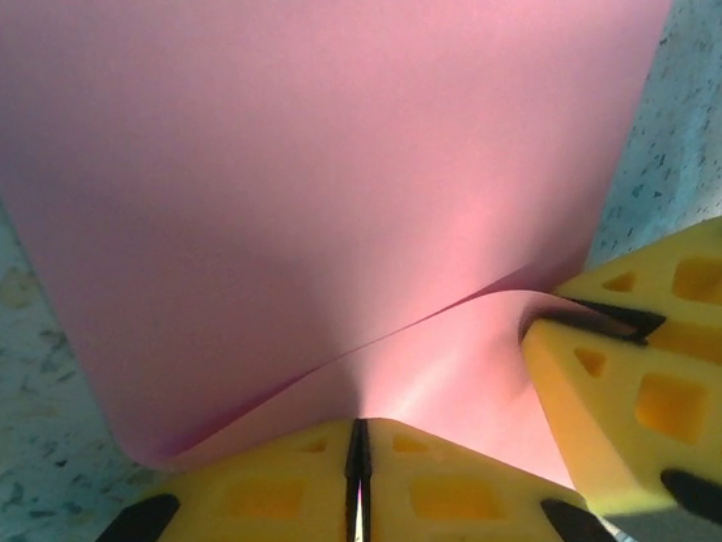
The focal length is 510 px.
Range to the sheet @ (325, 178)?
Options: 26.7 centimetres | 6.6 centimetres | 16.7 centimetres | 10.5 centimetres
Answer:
6.6 centimetres
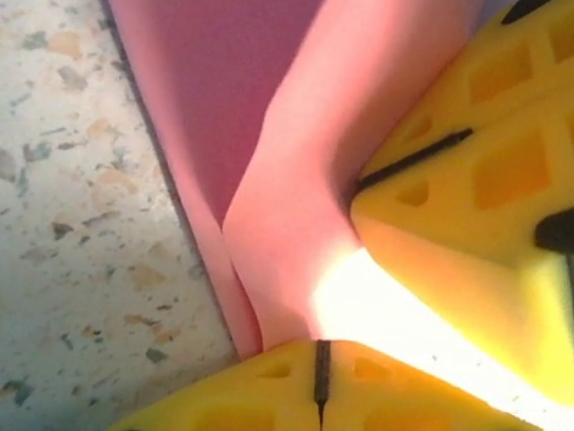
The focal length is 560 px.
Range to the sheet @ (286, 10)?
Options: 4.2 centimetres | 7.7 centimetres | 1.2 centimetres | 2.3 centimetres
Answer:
7.7 centimetres
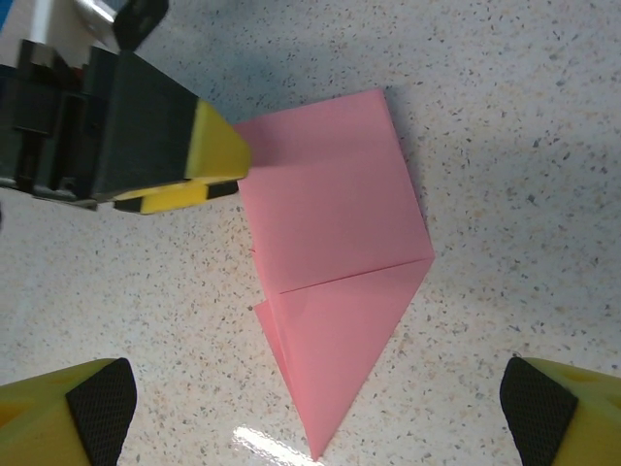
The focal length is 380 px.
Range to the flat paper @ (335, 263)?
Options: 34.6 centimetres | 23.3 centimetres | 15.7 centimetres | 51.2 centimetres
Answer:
23.3 centimetres
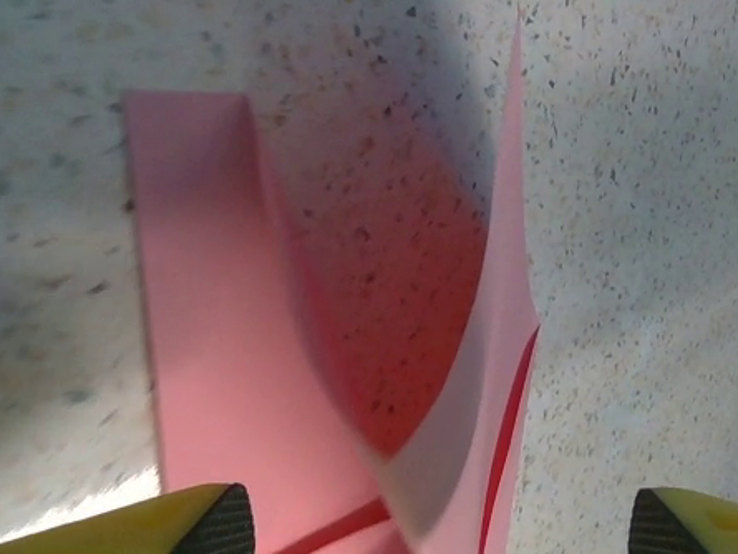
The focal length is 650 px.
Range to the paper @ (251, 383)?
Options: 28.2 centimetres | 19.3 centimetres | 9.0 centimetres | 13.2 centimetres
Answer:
13.2 centimetres
